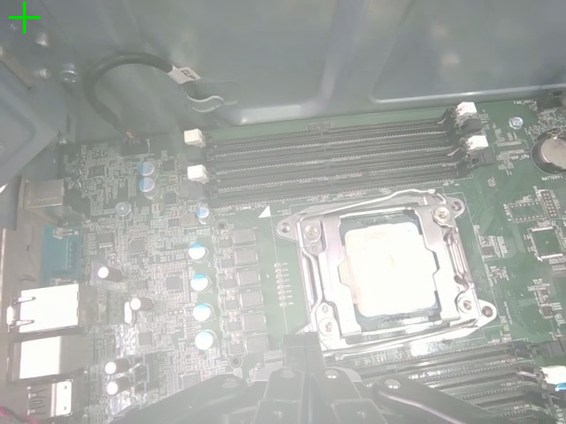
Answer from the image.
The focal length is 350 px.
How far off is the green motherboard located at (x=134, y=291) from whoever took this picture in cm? 17.0 centimetres
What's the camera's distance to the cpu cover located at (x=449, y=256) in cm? 17.6 centimetres
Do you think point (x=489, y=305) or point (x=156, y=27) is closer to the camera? point (x=156, y=27)
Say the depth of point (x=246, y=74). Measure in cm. 16.6 centimetres
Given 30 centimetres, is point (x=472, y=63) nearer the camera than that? yes
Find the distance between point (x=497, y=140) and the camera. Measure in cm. 20.4 centimetres
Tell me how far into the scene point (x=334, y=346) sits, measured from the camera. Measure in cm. 16.5 centimetres
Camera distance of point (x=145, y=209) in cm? 18.2 centimetres
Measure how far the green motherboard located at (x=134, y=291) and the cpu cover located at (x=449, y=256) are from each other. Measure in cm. 15.7 centimetres
